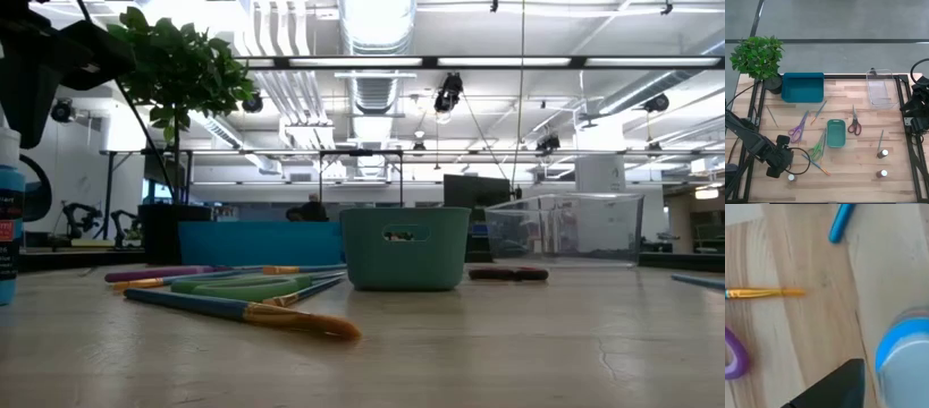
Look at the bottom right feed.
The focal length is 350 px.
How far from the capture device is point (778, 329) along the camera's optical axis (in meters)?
0.216

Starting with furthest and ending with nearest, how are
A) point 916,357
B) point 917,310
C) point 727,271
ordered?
point 727,271 > point 917,310 > point 916,357

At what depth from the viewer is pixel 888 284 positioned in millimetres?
198

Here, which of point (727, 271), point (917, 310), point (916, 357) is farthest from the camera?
point (727, 271)

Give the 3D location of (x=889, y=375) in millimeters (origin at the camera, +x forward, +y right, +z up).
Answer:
(103, 18, -21)

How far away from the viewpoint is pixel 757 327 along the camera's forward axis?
0.717ft

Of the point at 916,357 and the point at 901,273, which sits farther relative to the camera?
the point at 901,273

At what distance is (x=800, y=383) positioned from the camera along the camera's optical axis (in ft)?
0.705

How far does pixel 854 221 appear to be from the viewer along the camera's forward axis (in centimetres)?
20.0

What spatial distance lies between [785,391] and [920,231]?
0.122 metres

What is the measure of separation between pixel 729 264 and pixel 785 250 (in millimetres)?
34

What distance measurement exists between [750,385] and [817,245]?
9.2 cm

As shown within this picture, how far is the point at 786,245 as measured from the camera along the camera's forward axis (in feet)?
0.691

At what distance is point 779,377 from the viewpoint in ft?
0.714

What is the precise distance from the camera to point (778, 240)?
0.694 ft

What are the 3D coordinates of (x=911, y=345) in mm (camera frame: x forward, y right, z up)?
(100, 24, -11)

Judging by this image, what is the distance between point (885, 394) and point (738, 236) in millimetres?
148

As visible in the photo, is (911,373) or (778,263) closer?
(911,373)

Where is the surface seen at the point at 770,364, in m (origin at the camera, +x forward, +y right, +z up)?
(0.219, -0.032, -0.035)

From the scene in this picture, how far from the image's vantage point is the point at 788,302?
213mm

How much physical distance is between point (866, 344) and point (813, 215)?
0.259 ft

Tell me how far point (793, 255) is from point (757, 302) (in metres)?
0.035
